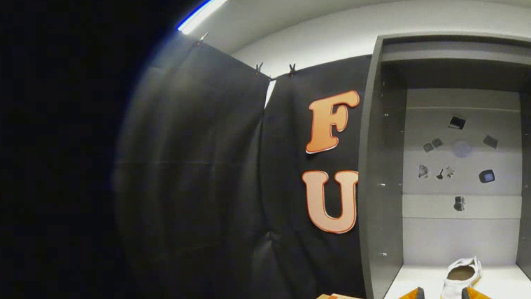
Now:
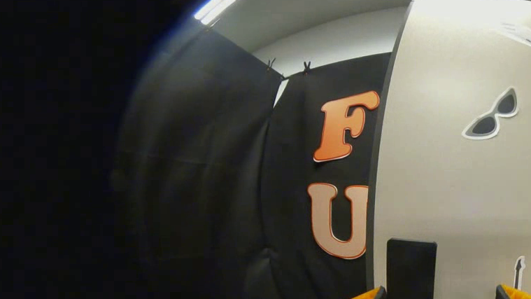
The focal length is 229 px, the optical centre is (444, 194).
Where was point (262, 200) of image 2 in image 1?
[263, 190]
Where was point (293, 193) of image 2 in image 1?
[289, 181]
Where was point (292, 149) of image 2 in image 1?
[285, 144]
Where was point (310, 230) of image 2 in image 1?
[307, 211]
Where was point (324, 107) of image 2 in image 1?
[311, 106]
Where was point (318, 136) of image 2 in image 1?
[308, 131]
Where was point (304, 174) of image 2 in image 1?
[298, 165]
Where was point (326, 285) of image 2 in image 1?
[322, 259]
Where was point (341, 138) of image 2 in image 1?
[329, 133]
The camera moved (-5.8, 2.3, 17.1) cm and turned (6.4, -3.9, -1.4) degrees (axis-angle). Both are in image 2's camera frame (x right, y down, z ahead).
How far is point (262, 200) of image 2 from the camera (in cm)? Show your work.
Match in image 1: (263, 190)
Lens distortion: too large to triangulate
Depth: about 71.4 cm
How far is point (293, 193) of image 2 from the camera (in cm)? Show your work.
Match in image 1: (289, 181)
Lens distortion: too large to triangulate
Depth: about 72.9 cm
